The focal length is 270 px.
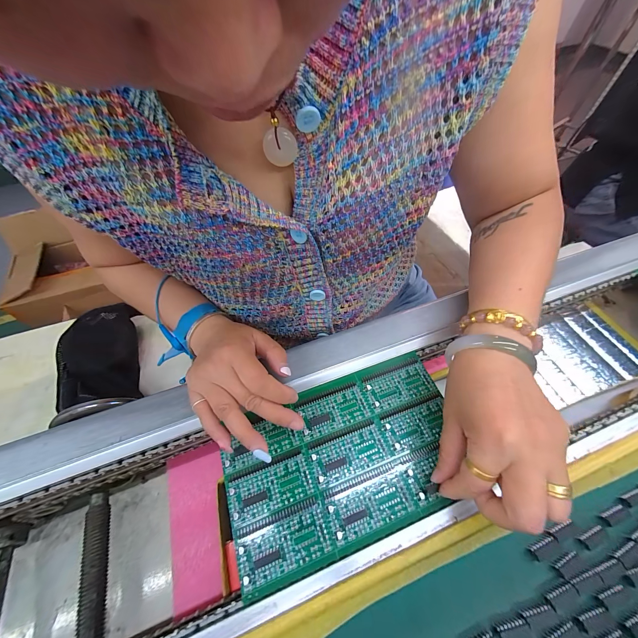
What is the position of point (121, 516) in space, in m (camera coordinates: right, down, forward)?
(-0.219, 0.218, 0.298)

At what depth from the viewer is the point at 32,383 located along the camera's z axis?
1.633 feet

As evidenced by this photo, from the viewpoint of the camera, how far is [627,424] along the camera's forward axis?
9.44 inches

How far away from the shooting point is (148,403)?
10.10 inches

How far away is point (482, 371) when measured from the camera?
19.3 centimetres

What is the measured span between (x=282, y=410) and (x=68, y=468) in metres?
0.188

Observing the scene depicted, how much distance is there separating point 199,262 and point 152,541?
298mm

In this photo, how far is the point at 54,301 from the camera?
2.753ft

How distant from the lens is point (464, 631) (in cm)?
16.7

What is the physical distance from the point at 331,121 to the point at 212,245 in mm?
133

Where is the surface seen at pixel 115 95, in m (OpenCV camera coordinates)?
(-0.125, -0.138, 0.167)

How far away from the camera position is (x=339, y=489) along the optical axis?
0.724 ft

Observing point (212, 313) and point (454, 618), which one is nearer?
point (454, 618)

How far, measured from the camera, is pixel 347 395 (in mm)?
263

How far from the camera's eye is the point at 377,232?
9.88 inches

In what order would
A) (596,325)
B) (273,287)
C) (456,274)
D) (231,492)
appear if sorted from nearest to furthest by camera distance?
(231,492), (273,287), (596,325), (456,274)

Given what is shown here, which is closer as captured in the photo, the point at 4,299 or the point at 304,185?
the point at 304,185

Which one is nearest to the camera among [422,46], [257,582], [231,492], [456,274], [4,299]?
[422,46]

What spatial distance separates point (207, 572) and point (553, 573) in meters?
0.287

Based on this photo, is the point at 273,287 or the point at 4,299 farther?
the point at 4,299

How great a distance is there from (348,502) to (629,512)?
0.198 metres

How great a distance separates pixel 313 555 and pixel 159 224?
0.280 meters

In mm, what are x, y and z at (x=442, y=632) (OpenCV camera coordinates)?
(77, 194, 167)
